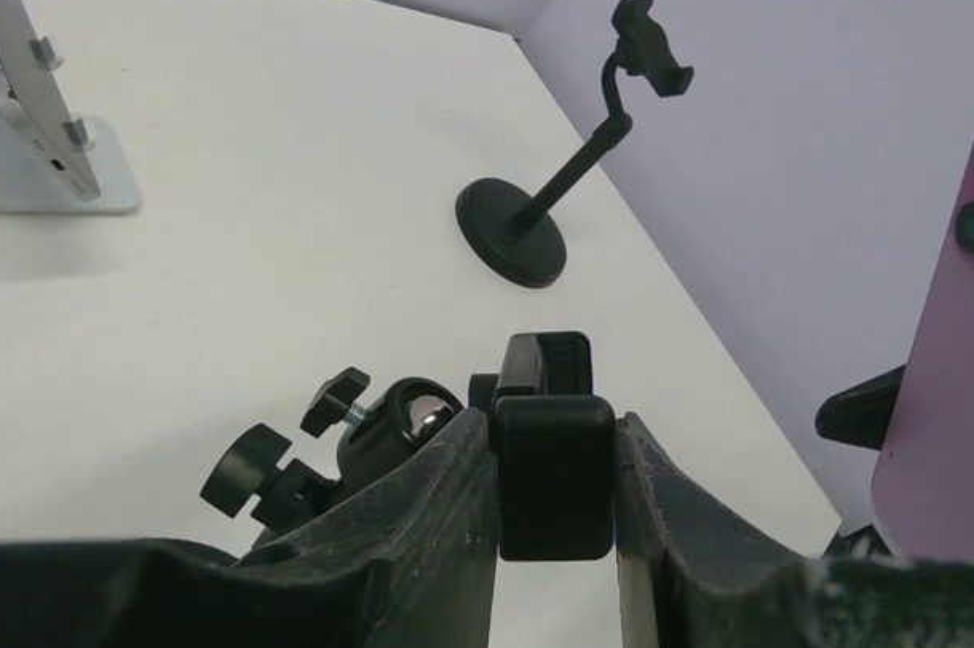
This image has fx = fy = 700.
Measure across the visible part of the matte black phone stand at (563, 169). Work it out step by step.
Actual size ≈ 21.6 cm
Opposite edges: (487, 262), (668, 45)
Apparent size = √((668 − 487)² + (262 − 45)²) = 283 px
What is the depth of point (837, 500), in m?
0.789
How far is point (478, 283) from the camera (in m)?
0.551
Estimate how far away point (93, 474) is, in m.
0.300
